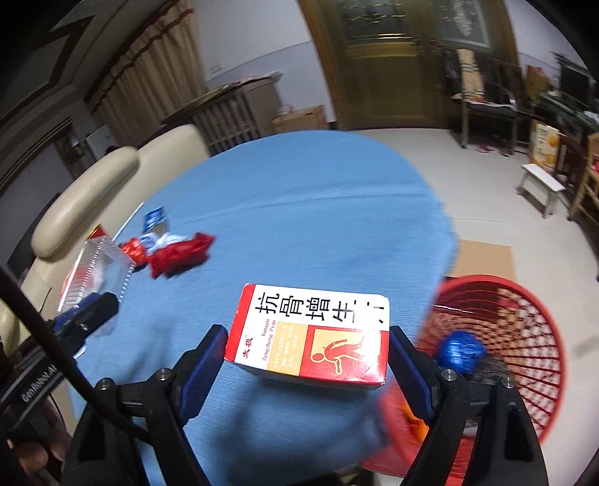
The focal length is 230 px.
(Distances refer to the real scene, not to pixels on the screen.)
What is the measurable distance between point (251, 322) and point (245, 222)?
9.84 inches

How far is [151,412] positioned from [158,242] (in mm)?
334

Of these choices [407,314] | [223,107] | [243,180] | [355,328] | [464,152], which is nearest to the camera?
[355,328]

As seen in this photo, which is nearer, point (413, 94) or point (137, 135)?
point (413, 94)

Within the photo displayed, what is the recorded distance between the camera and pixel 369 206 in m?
0.28

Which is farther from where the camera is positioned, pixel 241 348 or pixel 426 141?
pixel 426 141

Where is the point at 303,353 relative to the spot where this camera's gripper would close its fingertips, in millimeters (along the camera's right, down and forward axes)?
(-1, 6, -28)

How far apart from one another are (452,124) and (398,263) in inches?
106.06

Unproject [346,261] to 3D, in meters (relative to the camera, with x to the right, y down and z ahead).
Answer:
(0.045, -0.002, 0.231)

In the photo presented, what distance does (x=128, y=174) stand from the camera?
0.61 meters

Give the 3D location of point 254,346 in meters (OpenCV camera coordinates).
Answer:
(-0.024, 0.041, 0.107)

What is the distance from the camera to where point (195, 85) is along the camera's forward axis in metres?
2.02

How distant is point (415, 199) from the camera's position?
0.874 ft

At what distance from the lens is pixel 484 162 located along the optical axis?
128.9cm

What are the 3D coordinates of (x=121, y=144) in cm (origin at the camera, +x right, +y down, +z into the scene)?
(-332.5, -218.3, 279.7)

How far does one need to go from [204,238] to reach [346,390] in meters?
0.27

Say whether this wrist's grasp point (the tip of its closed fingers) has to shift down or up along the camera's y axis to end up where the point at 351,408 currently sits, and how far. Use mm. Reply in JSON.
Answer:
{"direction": "down", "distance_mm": 69}

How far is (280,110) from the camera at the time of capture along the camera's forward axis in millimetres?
2074

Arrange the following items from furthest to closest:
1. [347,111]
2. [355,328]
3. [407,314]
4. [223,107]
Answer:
[347,111] > [223,107] > [407,314] > [355,328]

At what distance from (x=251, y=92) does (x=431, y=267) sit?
2181 millimetres

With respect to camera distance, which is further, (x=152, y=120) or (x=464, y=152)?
(x=152, y=120)

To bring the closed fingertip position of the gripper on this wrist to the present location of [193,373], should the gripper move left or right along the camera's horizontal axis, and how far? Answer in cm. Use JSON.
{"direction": "left", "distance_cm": 4.3}

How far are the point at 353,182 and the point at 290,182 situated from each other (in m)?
0.11

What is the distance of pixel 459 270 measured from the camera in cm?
35.8

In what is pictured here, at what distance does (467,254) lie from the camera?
37.2 centimetres

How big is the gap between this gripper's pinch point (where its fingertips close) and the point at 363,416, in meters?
0.09

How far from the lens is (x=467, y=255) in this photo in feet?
1.21
